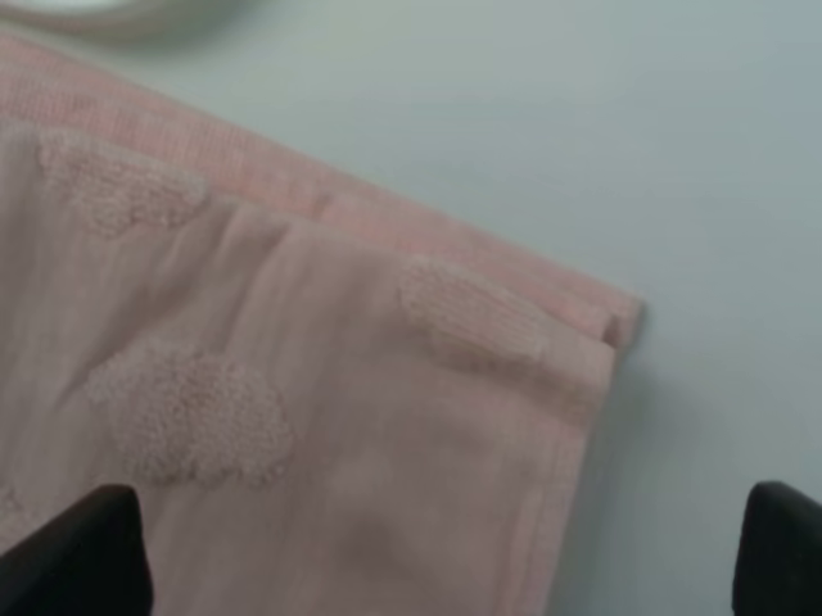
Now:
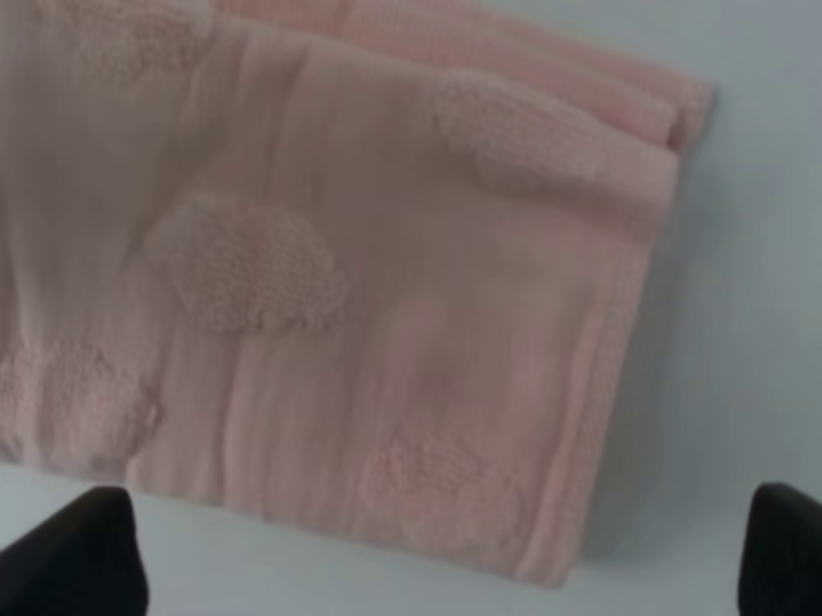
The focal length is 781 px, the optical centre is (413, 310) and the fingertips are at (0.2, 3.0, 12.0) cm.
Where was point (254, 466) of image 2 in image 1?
out of view
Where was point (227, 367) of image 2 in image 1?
[150, 516]
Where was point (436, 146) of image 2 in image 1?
[396, 317]
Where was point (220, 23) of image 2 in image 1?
[211, 196]
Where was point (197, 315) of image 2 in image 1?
[127, 457]
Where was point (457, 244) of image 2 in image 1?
[406, 410]
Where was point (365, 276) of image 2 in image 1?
[310, 432]
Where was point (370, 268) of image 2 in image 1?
[317, 425]
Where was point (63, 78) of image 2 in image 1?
[48, 224]
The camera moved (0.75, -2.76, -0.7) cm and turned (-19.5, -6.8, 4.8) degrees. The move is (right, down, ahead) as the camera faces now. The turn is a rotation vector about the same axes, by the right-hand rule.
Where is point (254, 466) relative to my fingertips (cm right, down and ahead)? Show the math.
In image 1: out of view, so can't triangulate
Estimated depth ≈ 19.4 cm
Right of the camera = (x - centre x) · depth / focal length = (254 - 413) · 19.4 / 781 = -3.9 cm
Down from the camera = (y - centre y) · depth / focal length = (466 - 310) · 19.4 / 781 = 3.9 cm
Offset = (right, down, depth) - fingertips = (-3.9, 3.9, 19.4) - (0.2, 3.0, 12.0) = (-4.1, 0.9, 7.4) cm
Is that point where the fingertips would close? no
